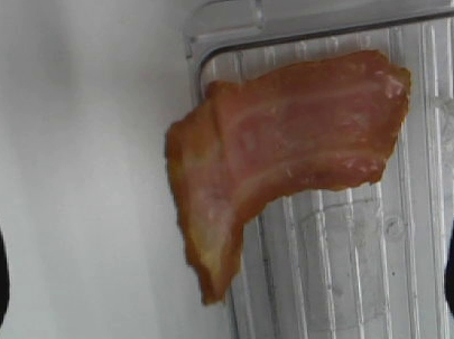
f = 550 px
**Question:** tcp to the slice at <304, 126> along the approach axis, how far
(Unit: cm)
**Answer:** 7.7

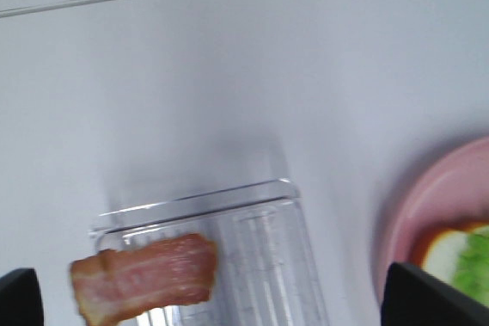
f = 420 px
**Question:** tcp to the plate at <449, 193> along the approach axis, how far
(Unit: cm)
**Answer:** 19.0

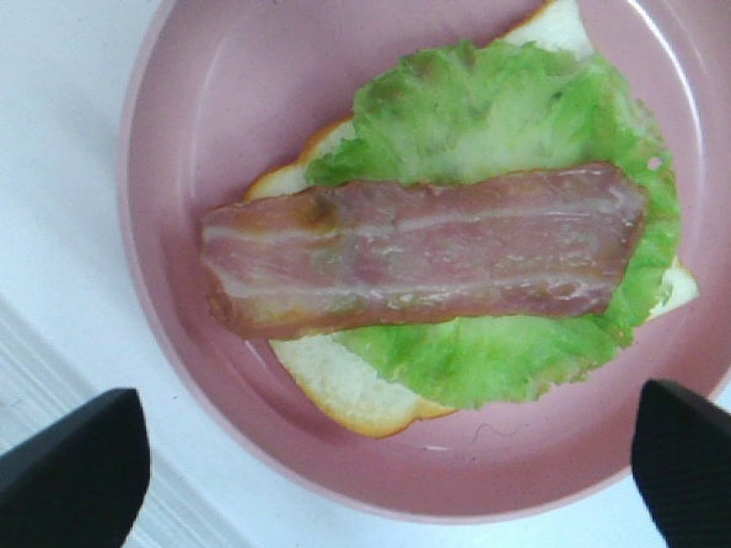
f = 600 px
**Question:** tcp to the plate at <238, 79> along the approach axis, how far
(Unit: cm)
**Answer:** 10.1

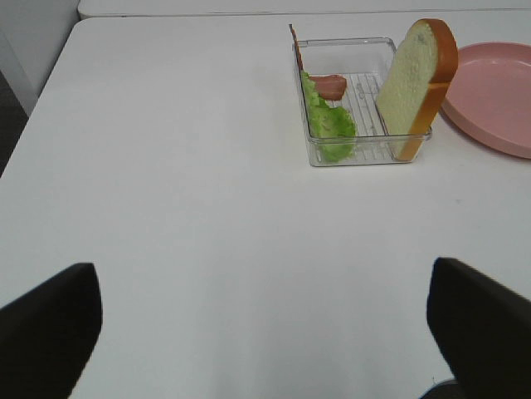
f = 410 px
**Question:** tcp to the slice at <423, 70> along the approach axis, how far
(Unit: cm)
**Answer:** 32.1

